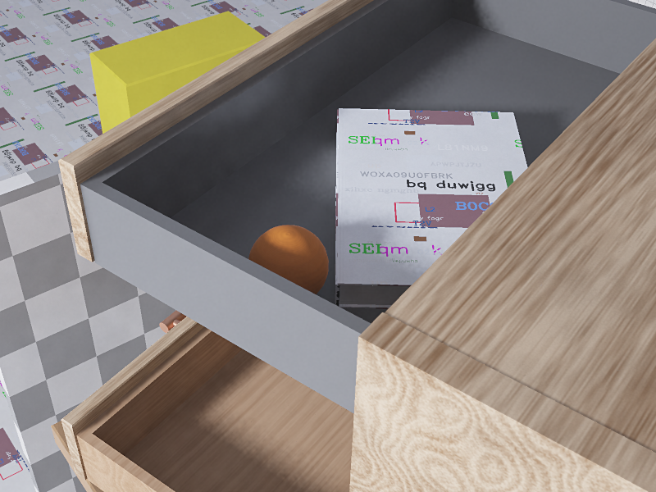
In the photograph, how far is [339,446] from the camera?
2.450 feet

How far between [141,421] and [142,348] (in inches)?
13.49

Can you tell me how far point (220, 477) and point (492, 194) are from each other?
33.0 cm

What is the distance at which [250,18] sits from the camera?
3.139 meters

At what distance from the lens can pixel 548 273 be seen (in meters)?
0.395

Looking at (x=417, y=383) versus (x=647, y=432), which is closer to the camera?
(x=647, y=432)

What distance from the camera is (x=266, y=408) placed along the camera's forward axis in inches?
30.51

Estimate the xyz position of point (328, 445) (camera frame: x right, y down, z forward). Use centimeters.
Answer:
(0.0, 16.2, 74.7)

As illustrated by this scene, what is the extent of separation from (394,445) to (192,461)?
1.248ft

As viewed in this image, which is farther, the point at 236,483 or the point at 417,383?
the point at 236,483

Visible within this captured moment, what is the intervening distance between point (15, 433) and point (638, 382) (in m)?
1.651

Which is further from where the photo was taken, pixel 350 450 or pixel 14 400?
pixel 14 400

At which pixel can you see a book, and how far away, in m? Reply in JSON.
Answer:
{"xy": [412, 192], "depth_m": 0.546}

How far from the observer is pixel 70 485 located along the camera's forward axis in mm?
1127

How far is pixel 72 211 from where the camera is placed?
1.654 feet

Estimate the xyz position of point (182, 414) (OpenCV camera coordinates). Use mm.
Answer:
(-121, 140, 769)

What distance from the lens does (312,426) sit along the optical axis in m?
0.761

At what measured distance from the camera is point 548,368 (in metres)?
0.353
